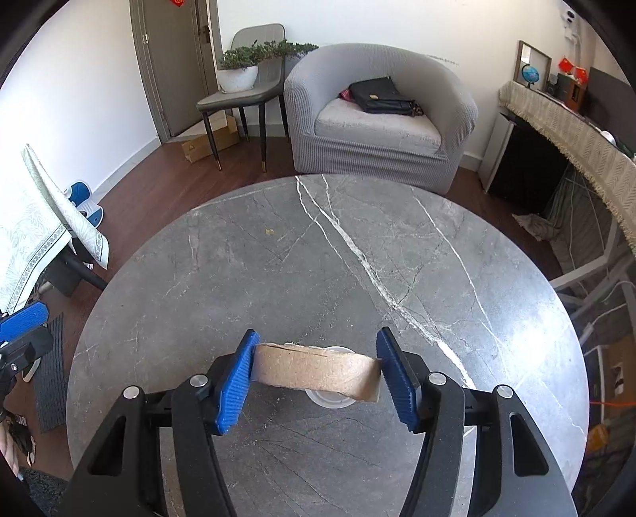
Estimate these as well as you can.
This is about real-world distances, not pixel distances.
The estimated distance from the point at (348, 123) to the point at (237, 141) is 102.7 cm.
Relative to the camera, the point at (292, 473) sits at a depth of 10.1 cm.
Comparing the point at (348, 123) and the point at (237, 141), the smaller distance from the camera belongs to the point at (348, 123).
